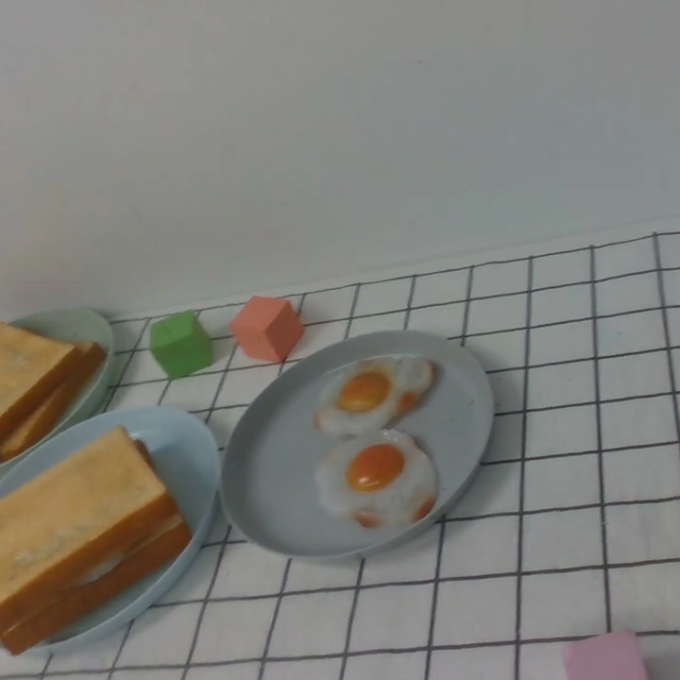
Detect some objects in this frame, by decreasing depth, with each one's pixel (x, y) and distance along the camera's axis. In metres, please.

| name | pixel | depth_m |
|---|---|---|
| green cube | [179, 344] | 0.661 |
| pink cube | [265, 329] | 0.641 |
| fried egg | [365, 397] | 0.591 |
| gray plate | [268, 493] | 0.564 |
| fried egg | [382, 478] | 0.540 |

